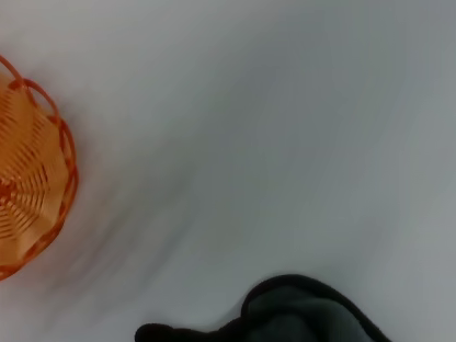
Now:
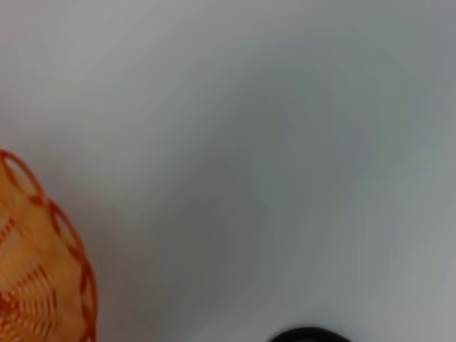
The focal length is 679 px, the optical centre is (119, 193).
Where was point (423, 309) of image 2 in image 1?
[400, 252]
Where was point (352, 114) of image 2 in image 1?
[325, 63]
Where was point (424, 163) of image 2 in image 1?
[397, 109]
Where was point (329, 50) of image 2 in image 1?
[300, 1]
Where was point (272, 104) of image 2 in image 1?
[245, 57]
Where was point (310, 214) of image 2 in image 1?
[287, 164]
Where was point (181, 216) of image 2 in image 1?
[160, 173]
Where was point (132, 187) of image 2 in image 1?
[110, 147]
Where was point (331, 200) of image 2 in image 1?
[307, 149]
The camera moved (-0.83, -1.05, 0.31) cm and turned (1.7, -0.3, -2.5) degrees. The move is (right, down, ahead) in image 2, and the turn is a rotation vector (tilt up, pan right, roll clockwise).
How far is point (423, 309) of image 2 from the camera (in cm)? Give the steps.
Match in image 1: (400, 252)
Lens distortion: small
Corrected for the turn = (400, 252) rotated by (-1.7, 0.3, 2.5) degrees = (402, 285)
Parallax in y = 285 − 309 = -24 px
Pixels from centre = 285 − 193 = 92 px
Depth = (focal length × move down − pixels from centre × move ahead) / parallax = (679 × (-1.05) − 92 × 0.31) / (-24) = (-712.95 − 28.52) / (-24) = -741.47 / (-24) = 30.9 cm
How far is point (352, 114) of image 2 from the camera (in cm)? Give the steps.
Match in image 1: (325, 63)
Lens distortion: small
Corrected for the turn = (325, 63) rotated by (-1.7, 0.3, 2.5) degrees = (333, 93)
Parallax in y = 93 − 114 = -21 px
Pixels from centre = 93 − 193 = -100 px
Depth = (focal length × move down − pixels from centre × move ahead) / parallax = (679 × (-1.05) − (-100) × 0.31) / (-21) = (-712.95 − (-31)) / (-21) = -681.95 / (-21) = 32.5 cm
